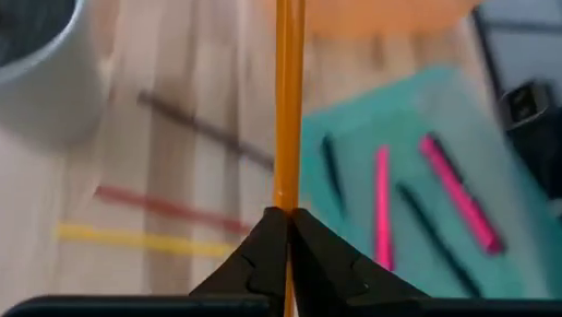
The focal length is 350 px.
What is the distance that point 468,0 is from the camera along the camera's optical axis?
1.368 feet

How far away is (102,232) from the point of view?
29.9 cm

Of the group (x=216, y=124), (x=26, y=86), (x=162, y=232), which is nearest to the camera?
(x=26, y=86)

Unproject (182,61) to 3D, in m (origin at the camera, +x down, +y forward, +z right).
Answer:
(-0.103, 0.374, -0.105)

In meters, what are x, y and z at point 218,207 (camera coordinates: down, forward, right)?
(0.046, 0.330, -0.059)

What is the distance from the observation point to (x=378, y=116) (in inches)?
15.95

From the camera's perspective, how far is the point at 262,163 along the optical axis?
1.164 ft

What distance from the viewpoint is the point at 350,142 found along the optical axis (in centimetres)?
38.5

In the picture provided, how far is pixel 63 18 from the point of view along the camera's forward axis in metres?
0.229

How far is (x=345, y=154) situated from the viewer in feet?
1.242

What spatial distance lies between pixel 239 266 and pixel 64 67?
21.7 centimetres

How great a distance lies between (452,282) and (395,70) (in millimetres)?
244

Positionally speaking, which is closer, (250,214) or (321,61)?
(250,214)

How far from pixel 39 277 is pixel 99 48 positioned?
22.7 cm

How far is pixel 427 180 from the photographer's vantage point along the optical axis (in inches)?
15.36

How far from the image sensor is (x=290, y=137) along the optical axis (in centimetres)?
10.0

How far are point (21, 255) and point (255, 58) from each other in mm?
293

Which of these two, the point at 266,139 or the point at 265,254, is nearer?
the point at 265,254

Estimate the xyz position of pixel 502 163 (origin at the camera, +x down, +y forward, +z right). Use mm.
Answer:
(6, 422, 257)

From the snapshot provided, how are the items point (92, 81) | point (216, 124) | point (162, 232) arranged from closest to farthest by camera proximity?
point (92, 81)
point (162, 232)
point (216, 124)

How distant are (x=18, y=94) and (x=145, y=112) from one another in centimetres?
14.1

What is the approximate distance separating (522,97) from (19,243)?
52.8 centimetres

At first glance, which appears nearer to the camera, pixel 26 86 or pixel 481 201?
pixel 26 86
